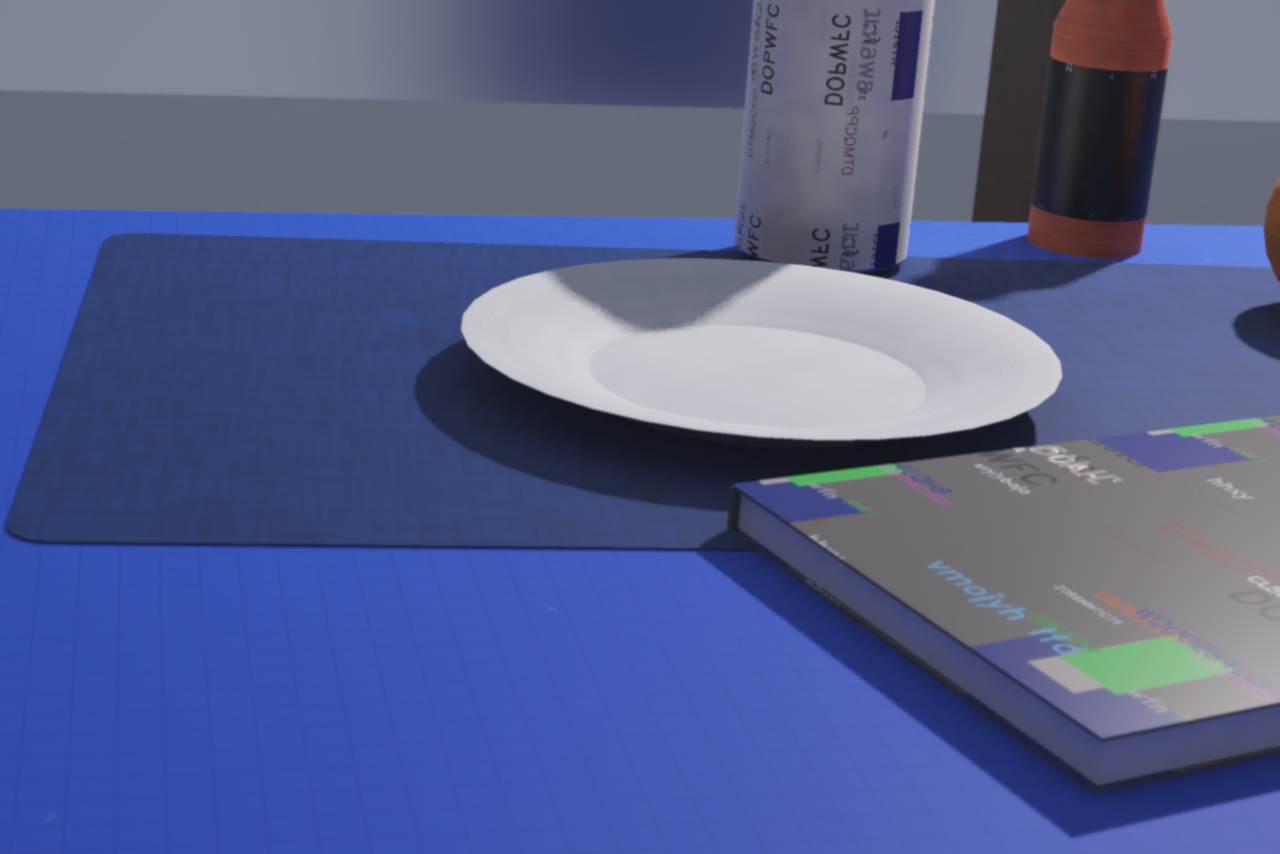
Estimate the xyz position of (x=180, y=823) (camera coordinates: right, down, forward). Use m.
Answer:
(-0.088, 0.076, 0.432)

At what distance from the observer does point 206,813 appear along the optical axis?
0.436 m

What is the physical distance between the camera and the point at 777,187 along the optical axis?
828mm

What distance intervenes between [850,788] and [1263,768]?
3.67 inches

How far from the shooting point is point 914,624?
0.523m

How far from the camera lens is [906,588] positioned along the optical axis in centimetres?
53.0

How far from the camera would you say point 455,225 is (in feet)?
2.883

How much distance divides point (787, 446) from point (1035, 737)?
0.185 meters

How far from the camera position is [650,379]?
0.696 metres

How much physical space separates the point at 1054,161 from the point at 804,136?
13.0 centimetres

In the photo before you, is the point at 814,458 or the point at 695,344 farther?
the point at 695,344

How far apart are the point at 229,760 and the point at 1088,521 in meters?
0.237

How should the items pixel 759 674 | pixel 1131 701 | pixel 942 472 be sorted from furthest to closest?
pixel 942 472
pixel 759 674
pixel 1131 701

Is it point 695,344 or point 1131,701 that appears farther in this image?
point 695,344

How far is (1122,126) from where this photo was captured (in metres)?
0.880

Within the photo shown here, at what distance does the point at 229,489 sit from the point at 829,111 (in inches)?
12.12

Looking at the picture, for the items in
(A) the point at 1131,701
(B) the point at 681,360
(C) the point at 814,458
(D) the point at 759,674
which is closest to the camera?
(A) the point at 1131,701

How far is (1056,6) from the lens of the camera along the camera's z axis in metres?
3.756

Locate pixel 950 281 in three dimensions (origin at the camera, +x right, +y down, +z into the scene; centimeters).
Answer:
(11.6, -5.5, 84.6)

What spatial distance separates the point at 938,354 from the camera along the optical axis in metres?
0.727

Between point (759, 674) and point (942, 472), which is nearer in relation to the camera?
point (759, 674)

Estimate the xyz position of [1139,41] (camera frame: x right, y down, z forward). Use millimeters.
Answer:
(193, -149, 869)

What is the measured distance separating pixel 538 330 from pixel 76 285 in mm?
170
